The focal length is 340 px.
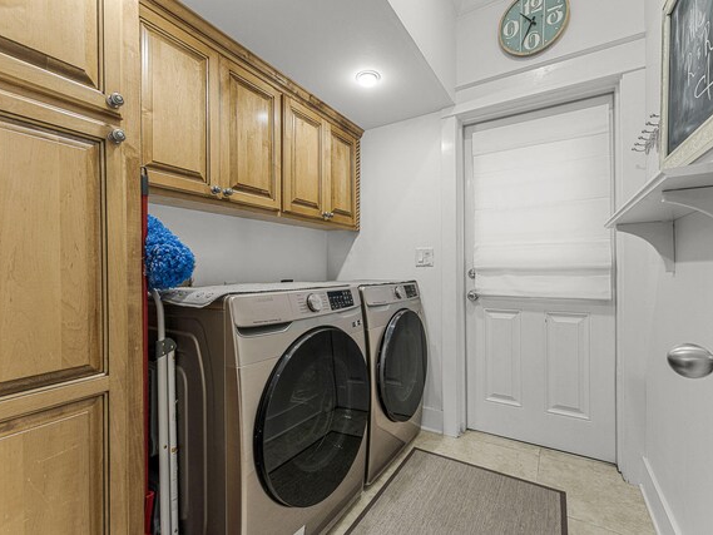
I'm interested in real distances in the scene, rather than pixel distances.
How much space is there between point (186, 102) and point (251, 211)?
0.53m

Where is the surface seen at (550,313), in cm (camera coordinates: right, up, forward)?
(115, -27, 200)

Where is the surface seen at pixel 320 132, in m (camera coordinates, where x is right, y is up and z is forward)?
(-0.22, 0.81, 2.07)

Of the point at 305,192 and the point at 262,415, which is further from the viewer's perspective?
the point at 305,192

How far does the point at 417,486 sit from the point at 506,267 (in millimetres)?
1301

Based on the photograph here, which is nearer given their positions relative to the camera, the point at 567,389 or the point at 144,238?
the point at 144,238

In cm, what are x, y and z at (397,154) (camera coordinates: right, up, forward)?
(28, 77, 232)

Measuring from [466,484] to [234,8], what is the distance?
2.32 meters

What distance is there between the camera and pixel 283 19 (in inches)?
55.0

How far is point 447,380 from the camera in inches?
84.3

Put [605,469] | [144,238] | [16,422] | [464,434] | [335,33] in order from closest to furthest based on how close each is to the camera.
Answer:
[16,422]
[144,238]
[335,33]
[605,469]
[464,434]

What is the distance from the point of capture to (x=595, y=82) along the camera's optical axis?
5.76 feet

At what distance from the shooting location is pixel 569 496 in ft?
5.17

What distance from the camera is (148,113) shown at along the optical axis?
1.23 m

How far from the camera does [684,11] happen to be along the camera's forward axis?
111 centimetres

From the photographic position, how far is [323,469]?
131cm

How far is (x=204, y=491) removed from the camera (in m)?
1.08

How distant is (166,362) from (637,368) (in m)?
2.07

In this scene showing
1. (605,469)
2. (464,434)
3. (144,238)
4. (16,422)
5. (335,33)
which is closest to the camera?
(16,422)

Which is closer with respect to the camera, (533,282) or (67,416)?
(67,416)

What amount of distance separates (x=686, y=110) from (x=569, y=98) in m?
0.96

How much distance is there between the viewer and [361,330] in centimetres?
158

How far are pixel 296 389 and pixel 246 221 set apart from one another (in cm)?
115
